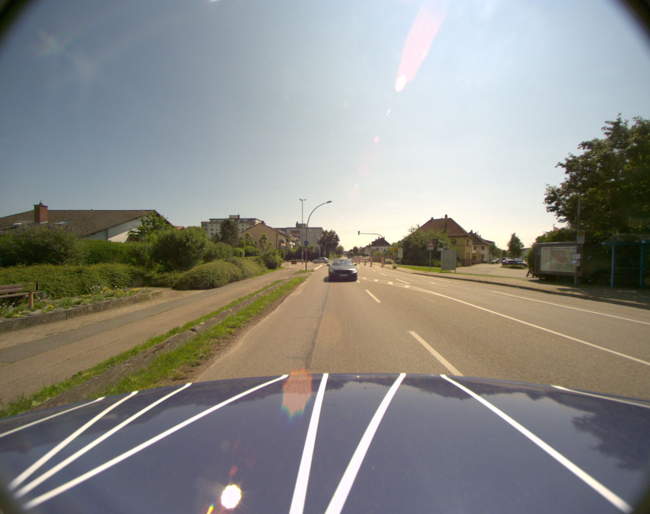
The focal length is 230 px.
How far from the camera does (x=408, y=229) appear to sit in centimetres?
5177

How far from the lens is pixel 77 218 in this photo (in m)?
25.0

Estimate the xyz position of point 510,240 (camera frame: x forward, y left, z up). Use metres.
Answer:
(43.43, -35.12, 3.57)

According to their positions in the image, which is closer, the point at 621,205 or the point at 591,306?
the point at 591,306

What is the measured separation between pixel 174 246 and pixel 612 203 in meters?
24.7

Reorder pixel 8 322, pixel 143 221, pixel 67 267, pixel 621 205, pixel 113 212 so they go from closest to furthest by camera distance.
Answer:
1. pixel 8 322
2. pixel 621 205
3. pixel 67 267
4. pixel 143 221
5. pixel 113 212

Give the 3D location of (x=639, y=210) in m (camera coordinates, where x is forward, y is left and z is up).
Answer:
(11.88, -16.30, 2.52)

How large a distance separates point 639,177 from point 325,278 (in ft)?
56.6

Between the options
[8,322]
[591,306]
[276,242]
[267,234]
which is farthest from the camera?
[276,242]

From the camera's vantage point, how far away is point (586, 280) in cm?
1363

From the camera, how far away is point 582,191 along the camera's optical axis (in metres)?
14.2

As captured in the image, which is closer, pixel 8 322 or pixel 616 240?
pixel 8 322

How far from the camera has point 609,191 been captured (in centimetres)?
1300

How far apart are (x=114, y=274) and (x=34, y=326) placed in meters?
7.68

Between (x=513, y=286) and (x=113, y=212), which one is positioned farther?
(x=113, y=212)

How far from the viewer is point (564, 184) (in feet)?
45.9

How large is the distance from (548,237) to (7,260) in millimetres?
31756

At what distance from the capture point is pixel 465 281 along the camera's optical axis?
17.1 metres

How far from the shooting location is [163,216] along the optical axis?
2435 cm

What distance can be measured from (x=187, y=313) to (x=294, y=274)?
47.1 ft

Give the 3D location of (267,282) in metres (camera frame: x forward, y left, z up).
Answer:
(15.59, 4.03, -1.60)

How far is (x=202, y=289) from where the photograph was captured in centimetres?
1227

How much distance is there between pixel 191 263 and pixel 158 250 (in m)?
2.02
